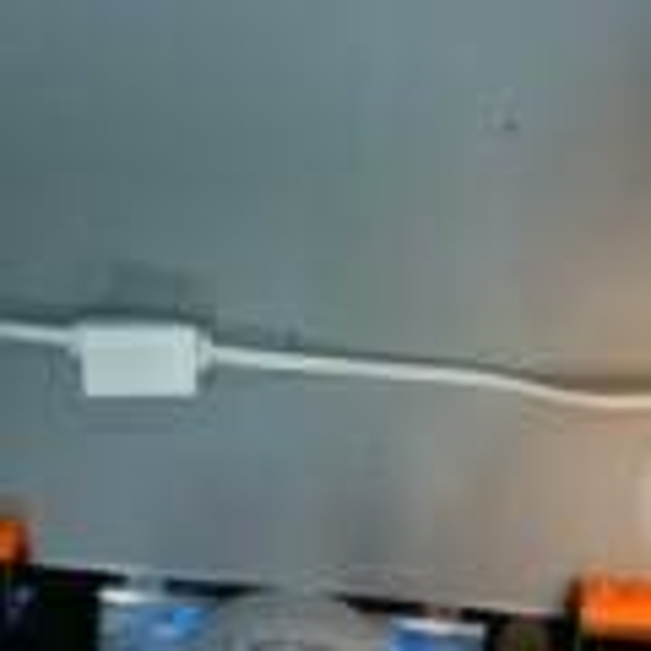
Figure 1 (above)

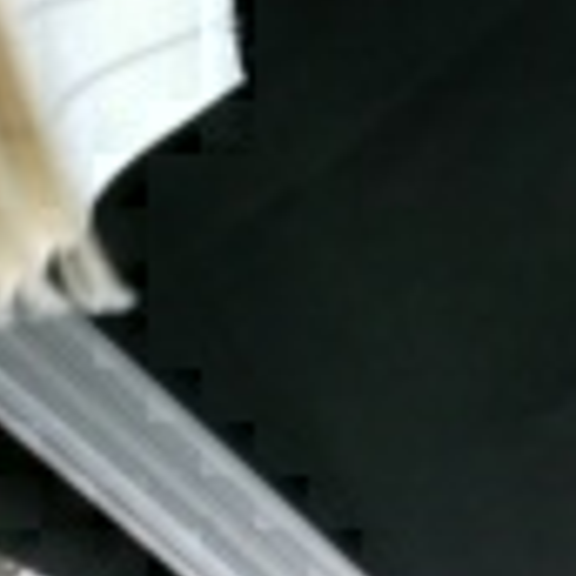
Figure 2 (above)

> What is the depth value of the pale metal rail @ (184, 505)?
~43.9 cm
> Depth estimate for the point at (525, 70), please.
~48.1 cm
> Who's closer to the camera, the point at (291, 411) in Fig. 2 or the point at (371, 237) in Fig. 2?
The point at (371, 237) in Fig. 2
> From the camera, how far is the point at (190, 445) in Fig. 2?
~45.1 cm
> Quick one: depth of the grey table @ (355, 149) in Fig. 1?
~32.7 cm
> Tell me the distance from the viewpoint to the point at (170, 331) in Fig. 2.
~68.1 cm
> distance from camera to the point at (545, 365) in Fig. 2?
~58.5 cm
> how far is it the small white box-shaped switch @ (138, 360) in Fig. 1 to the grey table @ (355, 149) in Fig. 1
~12.2 cm
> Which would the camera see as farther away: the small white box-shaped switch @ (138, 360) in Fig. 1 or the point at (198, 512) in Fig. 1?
The point at (198, 512) in Fig. 1
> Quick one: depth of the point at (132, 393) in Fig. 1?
~36.2 cm
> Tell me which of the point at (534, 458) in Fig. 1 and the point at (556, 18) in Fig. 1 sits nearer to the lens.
The point at (556, 18) in Fig. 1
